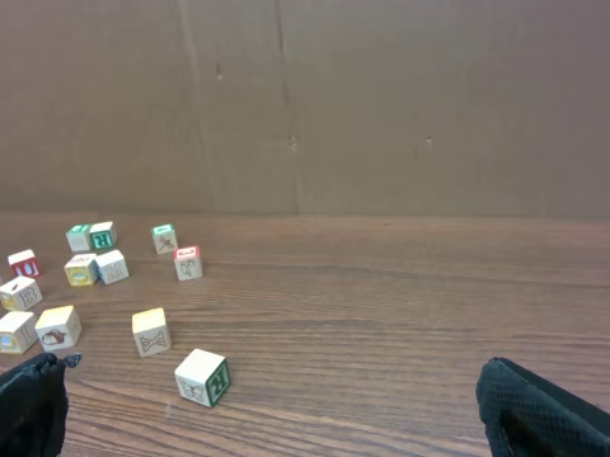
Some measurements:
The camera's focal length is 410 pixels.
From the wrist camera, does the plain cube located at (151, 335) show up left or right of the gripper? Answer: left
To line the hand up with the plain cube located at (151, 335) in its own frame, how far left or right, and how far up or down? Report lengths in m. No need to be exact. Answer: left 0.12 meters, then down 0.18 meters
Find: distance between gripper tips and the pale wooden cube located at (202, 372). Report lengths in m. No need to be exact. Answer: 0.25 meters
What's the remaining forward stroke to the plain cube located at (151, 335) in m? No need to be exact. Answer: 0.23 meters
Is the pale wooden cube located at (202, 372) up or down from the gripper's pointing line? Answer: down
